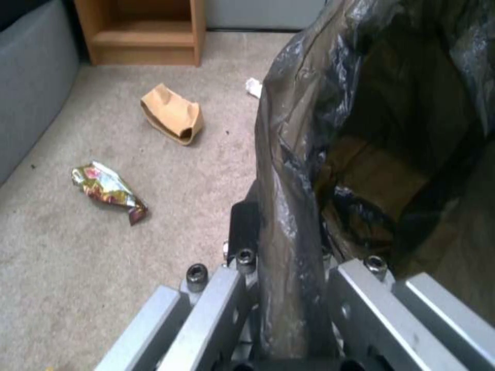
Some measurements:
Q: Can you estimate how long the brown paper bag is? Round it. Write numbers in words.
A: eighteen centimetres
Q: Figure out whether the colourful wrapper or the brown paper bag is nearer the camera.
A: the colourful wrapper
Q: How far is the brown paper bag at (172, 115) located from the colourful wrapper at (97, 181)? Round it. Write numbers in words.
A: twenty-three centimetres
